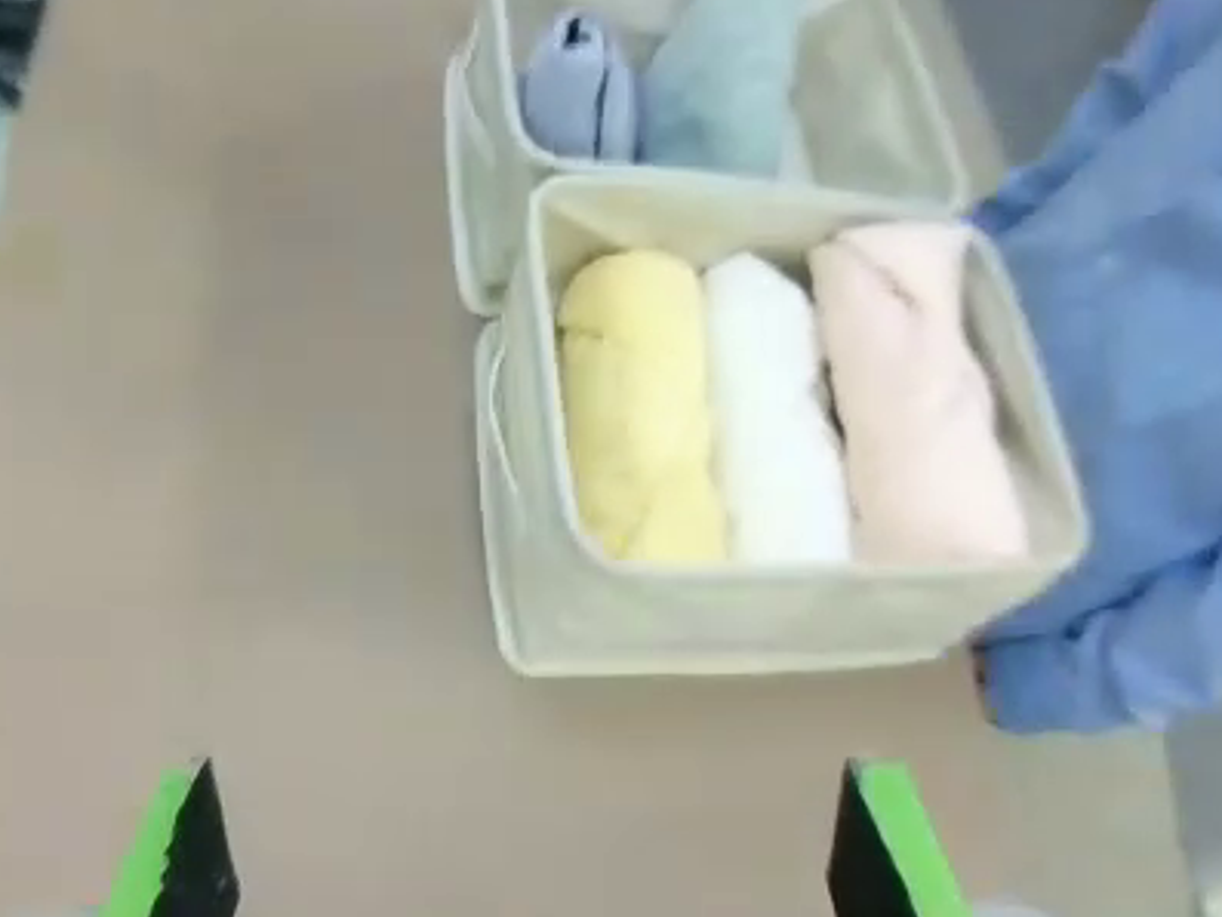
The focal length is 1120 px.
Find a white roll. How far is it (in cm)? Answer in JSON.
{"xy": [767, 404], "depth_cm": 59.4}
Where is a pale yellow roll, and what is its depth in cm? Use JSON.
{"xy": [635, 398], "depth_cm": 57.9}
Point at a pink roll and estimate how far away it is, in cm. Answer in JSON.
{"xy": [912, 392], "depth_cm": 54.4}
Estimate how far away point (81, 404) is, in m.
0.59
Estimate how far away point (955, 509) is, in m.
0.52
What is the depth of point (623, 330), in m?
0.59
